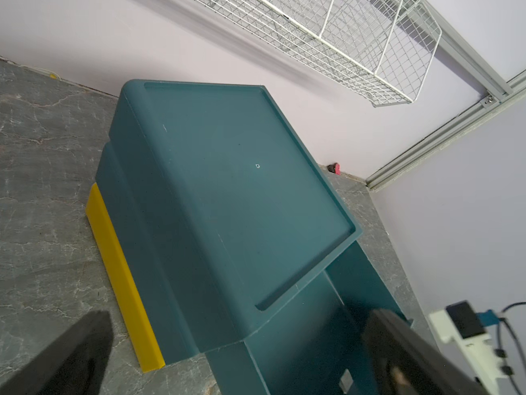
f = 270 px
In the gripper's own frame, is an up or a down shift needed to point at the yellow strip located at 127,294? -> down
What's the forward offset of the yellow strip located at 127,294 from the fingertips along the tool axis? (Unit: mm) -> 147
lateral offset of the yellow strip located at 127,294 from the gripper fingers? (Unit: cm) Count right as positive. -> -11.7
